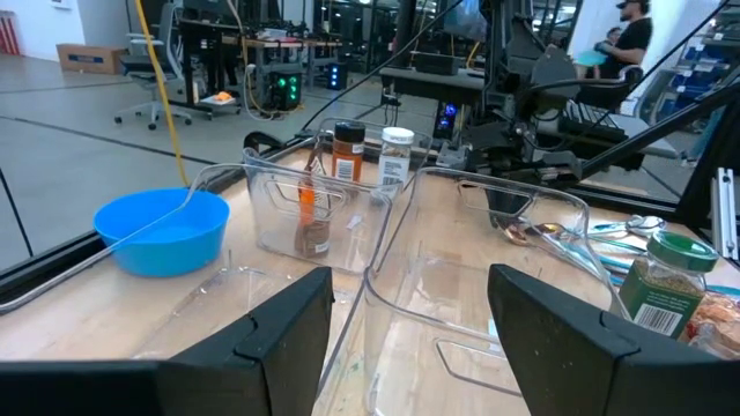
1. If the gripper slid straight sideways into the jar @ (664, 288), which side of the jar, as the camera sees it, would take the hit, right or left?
left
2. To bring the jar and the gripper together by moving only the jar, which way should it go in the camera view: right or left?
left
